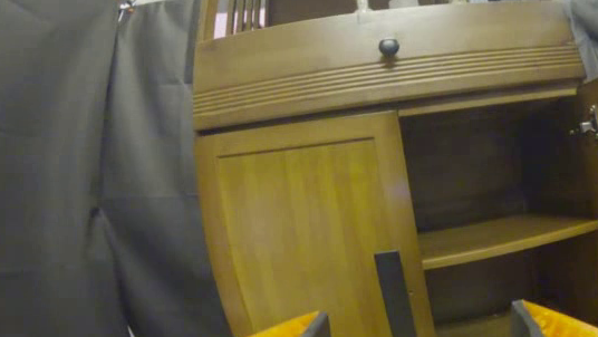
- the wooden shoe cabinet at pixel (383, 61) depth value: 45.2cm.
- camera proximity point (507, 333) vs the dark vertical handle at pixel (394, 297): The dark vertical handle at pixel (394, 297).
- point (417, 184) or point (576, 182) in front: Point (576, 182).
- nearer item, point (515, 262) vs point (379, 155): Point (379, 155).
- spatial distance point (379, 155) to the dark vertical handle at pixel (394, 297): 21.2cm.
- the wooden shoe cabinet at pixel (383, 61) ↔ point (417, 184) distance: 40.1cm.
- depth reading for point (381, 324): 44.6cm.
